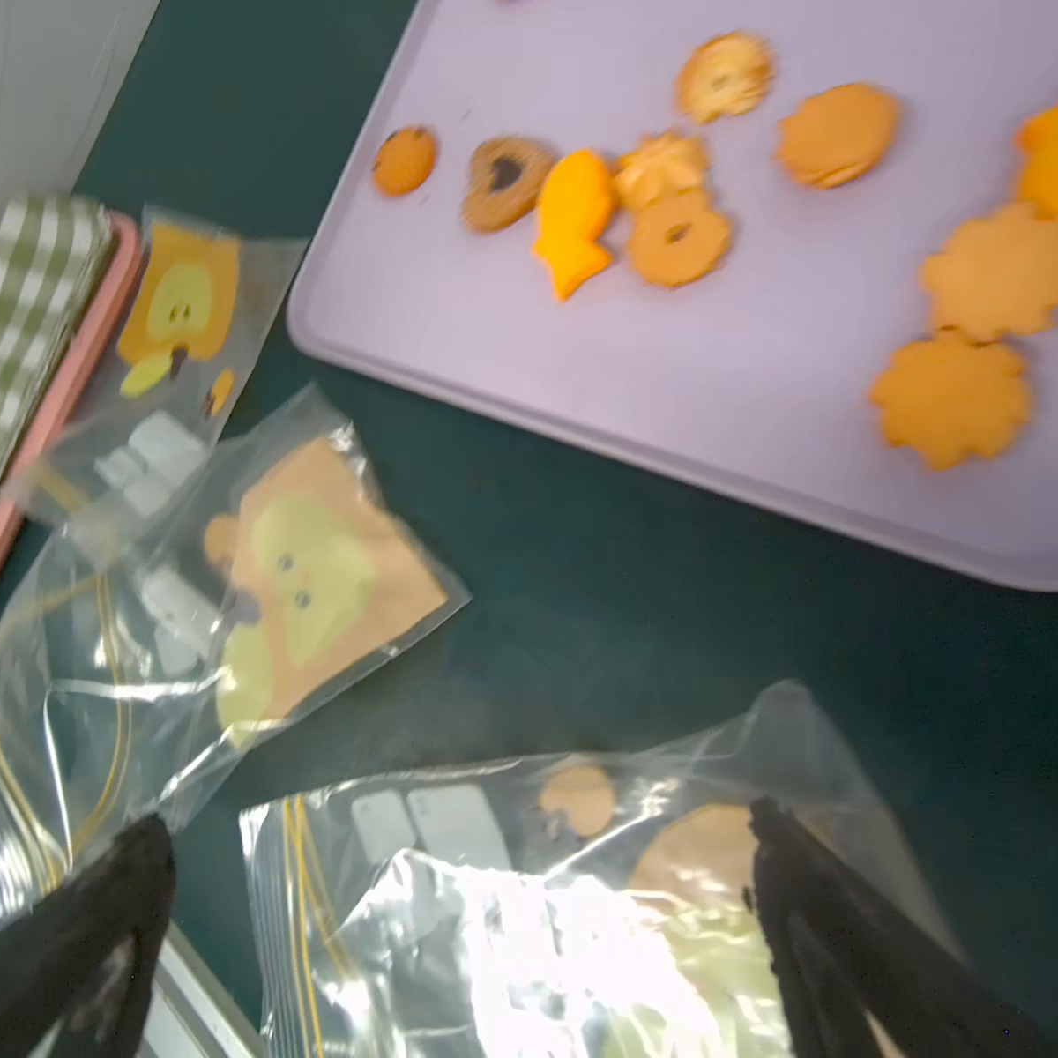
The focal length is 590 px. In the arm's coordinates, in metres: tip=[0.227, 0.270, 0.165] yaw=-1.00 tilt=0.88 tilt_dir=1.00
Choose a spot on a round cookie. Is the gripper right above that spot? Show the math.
Round cookie: pixel (511, 163)
Spot straight below the gripper: (640, 783)
Offset right in the image ≈ -0.041 m
Offset up in the image ≈ 0.280 m
Image right, in the arm's axes = (cos(yaw), sin(yaw)) = (cos(-1.00), sin(-1.00)) = (0.540, -0.841)
Image up, in the arm's axes = (-sin(yaw), cos(yaw)) = (0.841, 0.540)
Move = offset right * image right + offset up * image up = -0.041 * (0.540, -0.841) + 0.280 * (0.841, 0.540) = (0.213, 0.186) m
Goal = tip + move = (0.227, 0.270) + (0.213, 0.186) = (0.440, 0.456) m
Length of the move = sqrt(0.213^2 + 0.186^2) = 0.283 m
Lined up (within 0.02 m)? 0.283 >= 0.02, so no
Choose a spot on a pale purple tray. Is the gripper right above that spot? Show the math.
Pale purple tray: pixel (711, 380)
Spot straight below the gripper: (640, 783)
Offset right in the image ≈ 0.040 m
Offset up in the image ≈ 0.145 m
Image right, in the arm's axes = (cos(yaw), sin(yaw)) = (cos(-1.00), sin(-1.00)) = (0.540, -0.841)
Image up, in the arm's axes = (-sin(yaw), cos(yaw)) = (0.841, 0.540)
Move = offset right * image right + offset up * image up = 0.040 * (0.540, -0.841) + 0.145 * (0.841, 0.540) = (0.144, 0.045) m
Goal = tip + move = (0.227, 0.270) + (0.144, 0.045) = (0.371, 0.315) m
Length of the move = sqrt(0.144^2 + 0.045^2) = 0.151 m
Lined up (within 0.02 m)? 0.151 >= 0.02, so no
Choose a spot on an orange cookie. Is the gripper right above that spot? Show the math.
Orange cookie: pixel (952, 394)
Spot straight below the gripper: (640, 783)
Offset right in the image ≈ 0.112 m
Offset up in the image ≈ 0.117 m
Image right, in the arm's axes = (cos(yaw), sin(yaw)) = (cos(-1.00), sin(-1.00)) = (0.540, -0.841)
Image up, in the arm's axes = (-sin(yaw), cos(yaw)) = (0.841, 0.540)
Move = offset right * image right + offset up * image up = 0.112 * (0.540, -0.841) + 0.117 * (0.841, 0.540) = (0.159, -0.031) m
Goal = tip + move = (0.227, 0.270) + (0.159, -0.031) = (0.386, 0.239) m
Length of the move = sqrt(0.159^2 + (-0.031)^2) = 0.162 m
Lined up (within 0.02 m)? 0.162 >= 0.02, so no
